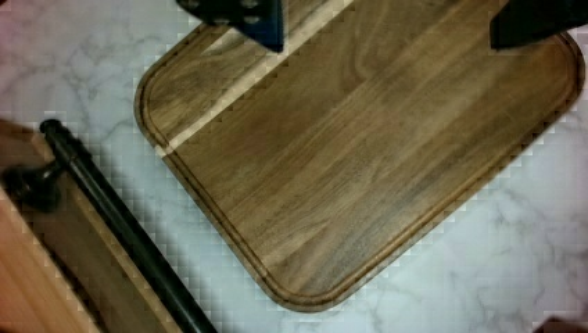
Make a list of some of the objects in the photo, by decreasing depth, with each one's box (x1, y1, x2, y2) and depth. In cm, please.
1. wooden cutting board: [136, 0, 584, 312], 42.5 cm
2. wooden drawer: [0, 122, 180, 333], 33.1 cm

